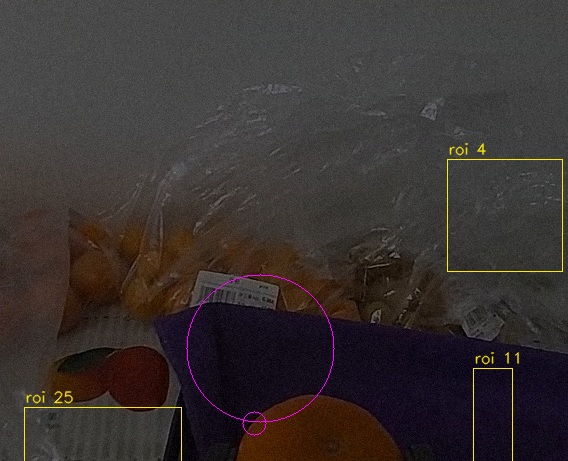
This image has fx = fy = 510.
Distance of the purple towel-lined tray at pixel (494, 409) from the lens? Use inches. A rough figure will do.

approximately 12 inches

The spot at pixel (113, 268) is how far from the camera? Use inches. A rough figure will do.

approximately 14 inches

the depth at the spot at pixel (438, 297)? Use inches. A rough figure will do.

approximately 14 inches

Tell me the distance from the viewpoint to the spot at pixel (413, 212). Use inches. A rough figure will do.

approximately 15 inches

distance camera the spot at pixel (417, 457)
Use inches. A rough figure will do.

approximately 4 inches

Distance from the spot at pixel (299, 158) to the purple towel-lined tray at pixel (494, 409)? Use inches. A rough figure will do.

approximately 9 inches

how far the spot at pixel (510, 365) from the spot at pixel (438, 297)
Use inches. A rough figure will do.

approximately 3 inches

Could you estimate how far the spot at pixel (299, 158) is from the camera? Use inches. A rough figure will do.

approximately 14 inches

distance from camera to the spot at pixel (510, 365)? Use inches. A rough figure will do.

approximately 12 inches

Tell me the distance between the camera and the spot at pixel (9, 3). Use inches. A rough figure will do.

approximately 12 inches

